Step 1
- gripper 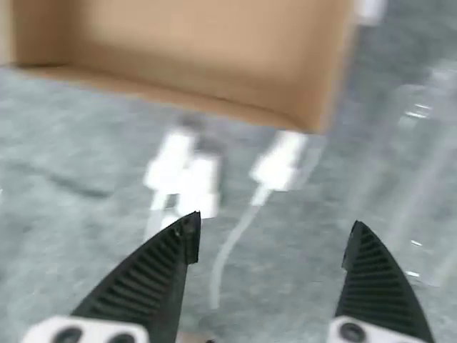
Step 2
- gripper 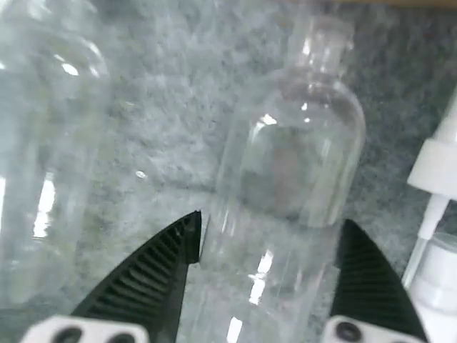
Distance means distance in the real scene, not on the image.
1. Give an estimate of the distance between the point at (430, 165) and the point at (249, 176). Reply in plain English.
64 mm or so.
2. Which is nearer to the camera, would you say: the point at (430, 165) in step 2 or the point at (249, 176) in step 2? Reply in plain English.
It looks like the point at (430, 165) in step 2 is nearer.
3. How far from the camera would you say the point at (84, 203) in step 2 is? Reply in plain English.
About 142 mm from the camera.
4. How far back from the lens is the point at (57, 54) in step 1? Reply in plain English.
181 mm, roughly.
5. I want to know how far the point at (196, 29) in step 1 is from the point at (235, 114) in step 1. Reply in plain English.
Looks like 59 mm.
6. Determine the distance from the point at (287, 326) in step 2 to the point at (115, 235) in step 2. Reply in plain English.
89 mm
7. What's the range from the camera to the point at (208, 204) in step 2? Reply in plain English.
Estimated at 136 mm.
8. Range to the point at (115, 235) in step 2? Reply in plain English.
Looks like 144 mm.
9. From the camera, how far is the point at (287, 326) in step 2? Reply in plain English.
150 mm, roughly.
